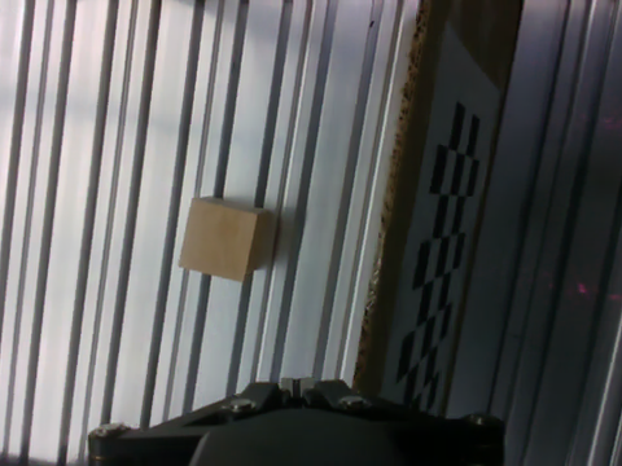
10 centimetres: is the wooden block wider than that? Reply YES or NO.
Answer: NO.
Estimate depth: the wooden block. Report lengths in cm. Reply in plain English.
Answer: About 49.3 centimetres from the camera.
